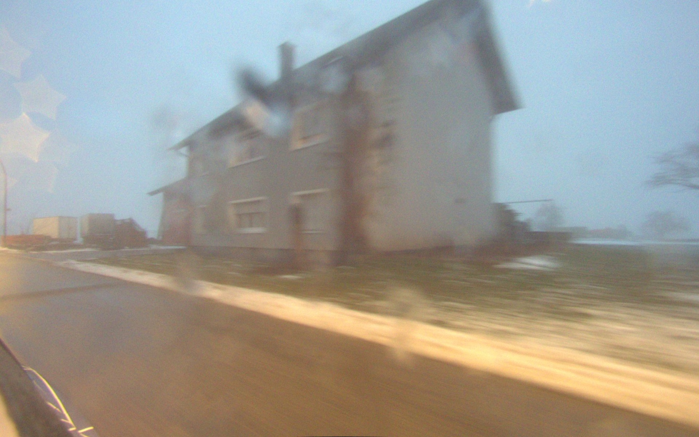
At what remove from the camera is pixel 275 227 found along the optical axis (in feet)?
42.7

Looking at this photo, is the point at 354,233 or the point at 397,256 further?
the point at 354,233

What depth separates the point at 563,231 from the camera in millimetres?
15583

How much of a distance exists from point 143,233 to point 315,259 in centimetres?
1863

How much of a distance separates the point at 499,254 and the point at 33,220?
126 feet

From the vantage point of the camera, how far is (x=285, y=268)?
1001 centimetres

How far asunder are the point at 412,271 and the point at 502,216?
13271 mm

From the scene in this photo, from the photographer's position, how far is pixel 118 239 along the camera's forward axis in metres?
26.0

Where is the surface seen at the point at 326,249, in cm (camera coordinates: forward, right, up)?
(1100, -52, -94)

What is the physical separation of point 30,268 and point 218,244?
6.45m

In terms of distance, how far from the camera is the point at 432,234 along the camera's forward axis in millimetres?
13326

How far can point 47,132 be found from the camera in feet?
8.03

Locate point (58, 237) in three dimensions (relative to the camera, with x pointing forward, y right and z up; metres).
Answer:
(30.84, -24.27, -1.64)

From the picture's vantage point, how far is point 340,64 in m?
1.16

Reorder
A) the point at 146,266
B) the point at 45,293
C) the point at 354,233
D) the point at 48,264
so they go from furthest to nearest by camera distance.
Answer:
the point at 48,264 > the point at 146,266 > the point at 354,233 > the point at 45,293

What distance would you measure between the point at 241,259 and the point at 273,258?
1154mm

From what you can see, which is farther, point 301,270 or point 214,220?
point 214,220

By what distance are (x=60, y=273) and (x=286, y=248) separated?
7022 millimetres

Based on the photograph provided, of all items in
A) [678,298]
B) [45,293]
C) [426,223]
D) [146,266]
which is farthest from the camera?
[426,223]

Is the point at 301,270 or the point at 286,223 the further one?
the point at 286,223

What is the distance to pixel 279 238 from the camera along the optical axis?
12.8m

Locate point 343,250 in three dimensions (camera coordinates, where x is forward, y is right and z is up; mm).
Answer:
(10204, -13, -902)

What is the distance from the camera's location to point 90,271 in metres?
11.5
